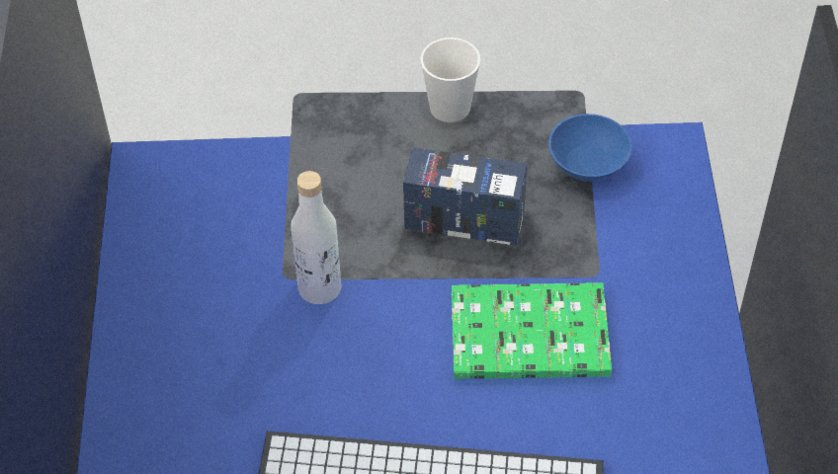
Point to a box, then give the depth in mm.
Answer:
[464, 196], 2222 mm

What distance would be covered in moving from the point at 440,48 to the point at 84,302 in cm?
64.4

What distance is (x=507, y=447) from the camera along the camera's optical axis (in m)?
2.086

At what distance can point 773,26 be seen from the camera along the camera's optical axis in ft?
11.461

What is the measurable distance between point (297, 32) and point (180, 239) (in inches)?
50.40

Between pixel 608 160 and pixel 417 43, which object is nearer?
pixel 608 160

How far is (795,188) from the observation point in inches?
95.28

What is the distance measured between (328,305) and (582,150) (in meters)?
0.457

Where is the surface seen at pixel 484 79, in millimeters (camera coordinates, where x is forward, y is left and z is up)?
(3406, -138, 331)

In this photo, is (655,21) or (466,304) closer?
(466,304)

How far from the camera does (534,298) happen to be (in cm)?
221.1

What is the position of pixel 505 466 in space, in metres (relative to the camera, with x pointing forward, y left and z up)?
(2.054, -0.110, -0.291)

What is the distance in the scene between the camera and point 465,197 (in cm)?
222.4

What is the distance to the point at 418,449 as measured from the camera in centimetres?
207.0

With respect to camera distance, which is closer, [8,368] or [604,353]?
[8,368]

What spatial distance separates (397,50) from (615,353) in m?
1.433

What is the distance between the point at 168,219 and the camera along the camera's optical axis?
232.3 centimetres

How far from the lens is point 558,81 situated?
340.0 cm

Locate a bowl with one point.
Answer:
[590,146]
